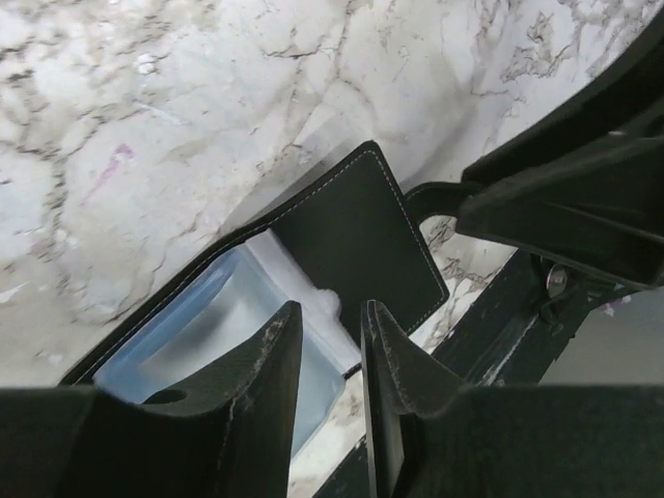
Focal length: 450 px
What's the distance to the spot at pixel (588, 344) from the camera position? A rough figure will do.

~16 inches.

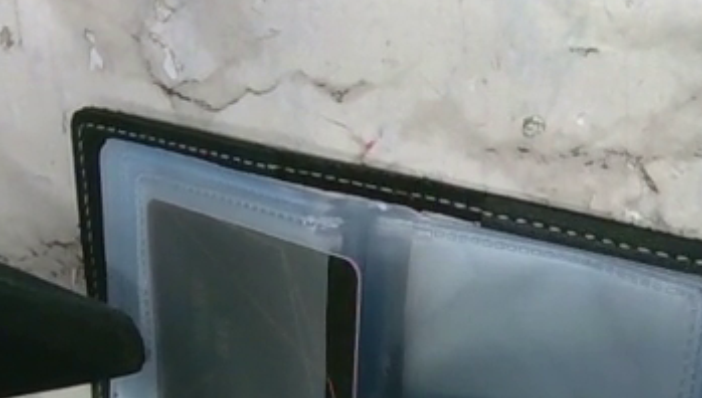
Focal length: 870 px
What's the distance to the spot at pixel (306, 183) from the camera position? A rough figure will do.

~7 inches.

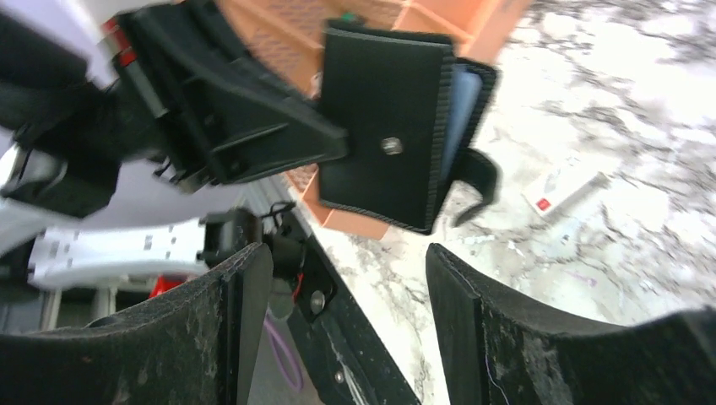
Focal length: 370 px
What's the distance to the spot at pixel (25, 291) from the camera position? A rough figure will do.

~17 inches.

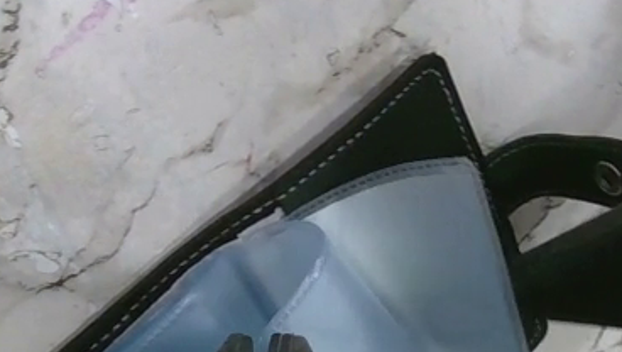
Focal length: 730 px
What's the distance to the spot at pixel (394, 51) from the camera position? A rough figure will do.

~8 inches.

